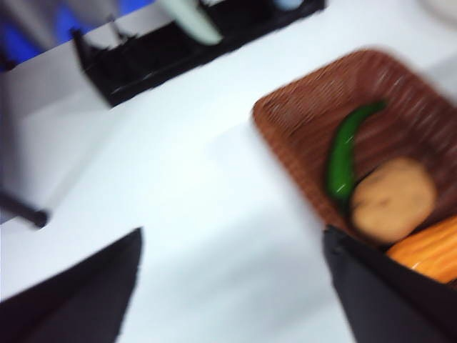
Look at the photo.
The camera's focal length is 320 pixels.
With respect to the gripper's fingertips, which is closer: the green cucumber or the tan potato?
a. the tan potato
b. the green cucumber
a. the tan potato
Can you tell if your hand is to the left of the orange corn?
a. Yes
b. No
a. Yes
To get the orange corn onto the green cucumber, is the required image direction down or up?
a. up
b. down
a. up
